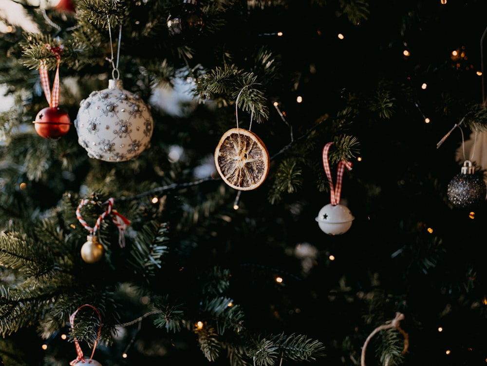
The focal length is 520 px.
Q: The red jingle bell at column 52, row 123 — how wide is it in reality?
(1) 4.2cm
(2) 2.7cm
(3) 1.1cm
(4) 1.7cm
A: 1
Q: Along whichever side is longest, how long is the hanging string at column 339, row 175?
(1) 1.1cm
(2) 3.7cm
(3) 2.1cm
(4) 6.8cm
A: 4
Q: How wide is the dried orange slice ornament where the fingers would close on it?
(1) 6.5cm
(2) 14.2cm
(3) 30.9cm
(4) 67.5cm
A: 1
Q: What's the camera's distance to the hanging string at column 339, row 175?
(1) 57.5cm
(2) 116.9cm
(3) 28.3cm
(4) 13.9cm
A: 1
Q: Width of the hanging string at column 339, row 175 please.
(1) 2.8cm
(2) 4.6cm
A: 1
